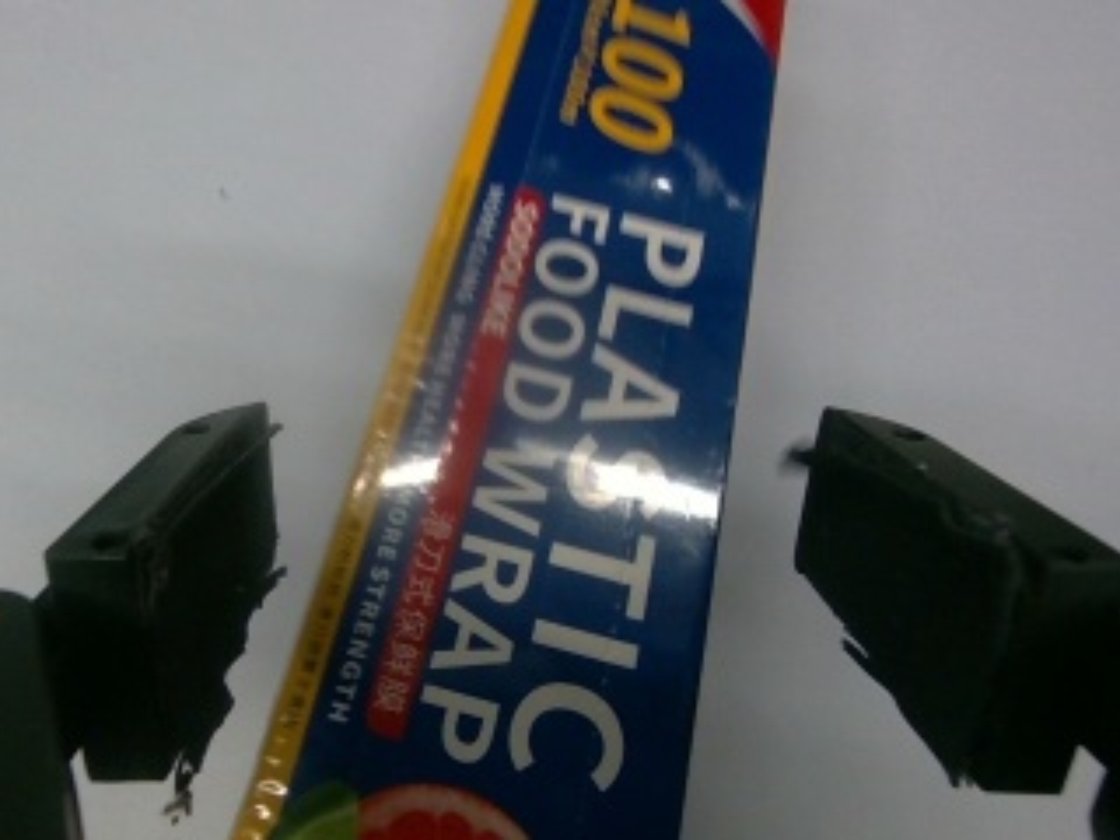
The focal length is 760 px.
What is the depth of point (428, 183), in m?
0.198
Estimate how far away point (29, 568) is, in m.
0.157
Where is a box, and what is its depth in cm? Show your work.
Location: (561, 488)
Edges: (381, 402), (731, 449)
Apparent size = √((731 - 381)² + (449 - 402)²) = 353 px
Physical size ≈ 5.3 cm
Depth = focal length · physical size / apparent size = 760 · 5.3 / 353 = 11.4 cm
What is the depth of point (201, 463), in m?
0.080
